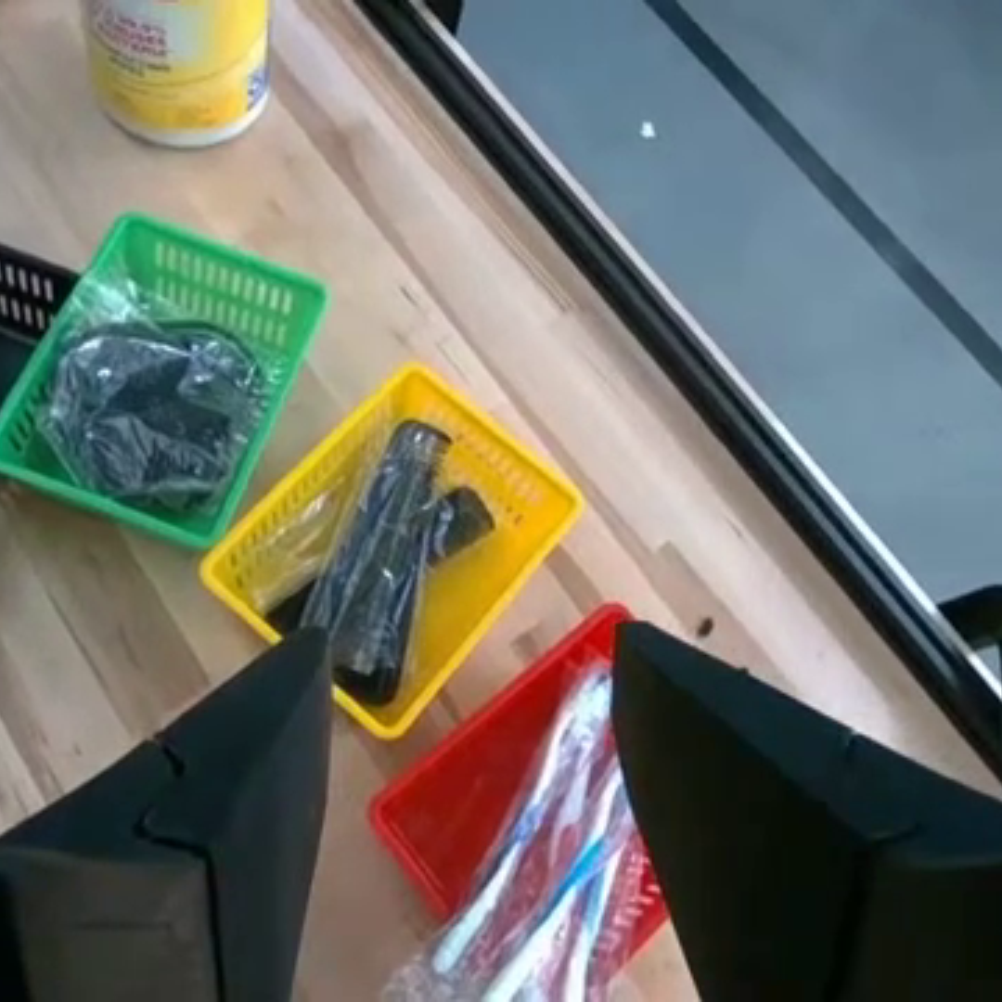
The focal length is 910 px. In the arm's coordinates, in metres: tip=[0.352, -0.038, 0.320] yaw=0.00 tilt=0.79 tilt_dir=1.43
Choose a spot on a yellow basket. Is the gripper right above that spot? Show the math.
Yellow basket: at (488, 463)
Spot straight below the gripper: (322, 838)
Gap right in the image ≈ 0.075 m
Gap up in the image ≈ 0.175 m
Image right, in the arm's axes = (cos(yaw), sin(yaw)) = (cos(0.00), sin(0.00)) = (1.000, 0.000)
Image up, in the arm's axes = (-sin(yaw), cos(yaw)) = (0.000, 1.000)
Move = gap right × image right + gap up × image up = 0.075 × (1.000, 0.000) + 0.175 × (0.000, 1.000) = (0.075, 0.175) m
Goal = tip + move = (0.352, -0.038) + (0.075, 0.175) = (0.427, 0.137) m
Distance to move = √(0.075² + 0.175²) = 0.190 m
Lined up (within 0.02 m)? 0.190 ≥ 0.02, so no
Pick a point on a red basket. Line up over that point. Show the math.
Red basket: at (441, 808)
Spot straight below the gripper: (322, 838)
Gap right in the image ≈ 0.052 m
Gap up in the image ≈ 0.012 m
Image right, in the arm's axes = (cos(yaw), sin(yaw)) = (cos(0.00), sin(0.00)) = (1.000, 0.000)
Image up, in the arm's axes = (-sin(yaw), cos(yaw)) = (0.000, 1.000)
Move = gap right × image right + gap up × image up = 0.052 × (1.000, 0.000) + 0.012 × (0.000, 1.000) = (0.052, 0.012) m
Goal = tip + move = (0.352, -0.038) + (0.052, 0.012) = (0.404, -0.026) m
Distance to move = √(0.052² + 0.012²) = 0.053 m
Lined up already (within 0.02 m)? 0.053 ≥ 0.02, so no
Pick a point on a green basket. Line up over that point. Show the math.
Green basket: at (254, 296)
Spot straight below the gripper: (322, 838)
Gap right in the image ≈ -0.047 m
Gap up in the image ≈ 0.261 m
Image right, in the arm's axes = (cos(yaw), sin(yaw)) = (cos(0.00), sin(0.00)) = (1.000, 0.000)
Image up, in the arm's axes = (-sin(yaw), cos(yaw)) = (0.000, 1.000)
Move = gap right × image right + gap up × image up = -0.047 × (1.000, 0.000) + 0.261 × (0.000, 1.000) = (-0.047, 0.261) m
Goal = tip + move = (0.352, -0.038) + (-0.047, 0.261) = (0.305, 0.223) m
Distance to move = √((-0.047)² + 0.261²) = 0.265 m
Lined up already (within 0.02 m)? 0.265 ≥ 0.02, so no
